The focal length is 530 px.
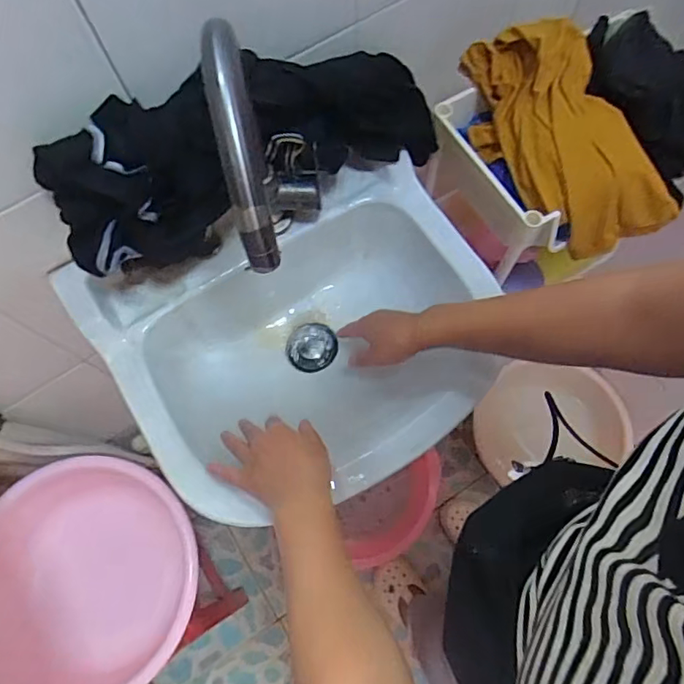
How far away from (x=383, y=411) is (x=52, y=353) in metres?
0.500

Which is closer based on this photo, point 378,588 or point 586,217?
point 586,217

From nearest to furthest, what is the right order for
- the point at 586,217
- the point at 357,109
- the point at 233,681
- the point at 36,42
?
1. the point at 36,42
2. the point at 357,109
3. the point at 586,217
4. the point at 233,681

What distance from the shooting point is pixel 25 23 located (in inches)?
16.82

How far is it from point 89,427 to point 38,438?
0.401ft

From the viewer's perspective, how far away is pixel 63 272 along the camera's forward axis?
627 mm

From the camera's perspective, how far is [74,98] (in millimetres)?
491

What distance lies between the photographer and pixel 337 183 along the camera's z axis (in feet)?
2.312

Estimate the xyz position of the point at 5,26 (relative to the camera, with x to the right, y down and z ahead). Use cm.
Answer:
(-27.1, -25.4, 42.6)

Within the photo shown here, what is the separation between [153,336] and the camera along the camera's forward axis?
686 millimetres

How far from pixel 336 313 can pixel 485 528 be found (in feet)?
1.286

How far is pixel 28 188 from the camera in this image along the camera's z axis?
0.529 metres

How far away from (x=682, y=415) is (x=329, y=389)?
0.461 metres

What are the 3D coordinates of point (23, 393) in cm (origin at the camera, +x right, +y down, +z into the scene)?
(-48.4, 7.8, 80.3)

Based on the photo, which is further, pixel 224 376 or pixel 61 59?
pixel 224 376

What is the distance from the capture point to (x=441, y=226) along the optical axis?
685 mm

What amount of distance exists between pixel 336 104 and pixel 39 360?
56.0 centimetres

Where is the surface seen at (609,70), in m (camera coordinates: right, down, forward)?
(0.353, -0.358, 0.698)

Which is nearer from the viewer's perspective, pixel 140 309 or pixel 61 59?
pixel 61 59

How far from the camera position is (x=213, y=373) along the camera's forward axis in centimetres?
69.9

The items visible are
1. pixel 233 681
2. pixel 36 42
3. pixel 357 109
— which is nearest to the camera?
pixel 36 42

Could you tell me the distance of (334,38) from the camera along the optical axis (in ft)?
2.007

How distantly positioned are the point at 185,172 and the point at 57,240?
21.8 centimetres
